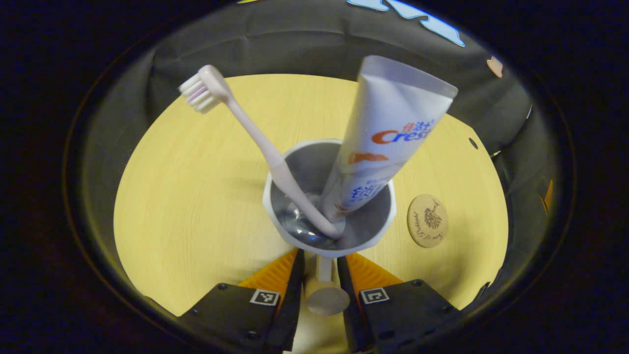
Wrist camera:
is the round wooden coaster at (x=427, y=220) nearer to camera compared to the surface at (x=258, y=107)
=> Yes
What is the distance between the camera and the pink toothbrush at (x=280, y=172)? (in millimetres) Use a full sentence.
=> From the viewpoint of this photo, the pink toothbrush at (x=280, y=172) is 71mm away.
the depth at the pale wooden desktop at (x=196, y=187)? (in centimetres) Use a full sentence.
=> The range from the camera to the pale wooden desktop at (x=196, y=187) is 17.3cm.
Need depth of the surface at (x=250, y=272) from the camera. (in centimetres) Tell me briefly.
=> The surface at (x=250, y=272) is at a depth of 13.8cm.
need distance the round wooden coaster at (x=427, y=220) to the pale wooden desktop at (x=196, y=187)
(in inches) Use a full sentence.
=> The real-world distance between the round wooden coaster at (x=427, y=220) and the pale wooden desktop at (x=196, y=187) is approximately 13.4in.
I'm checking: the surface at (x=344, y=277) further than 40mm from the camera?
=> Yes
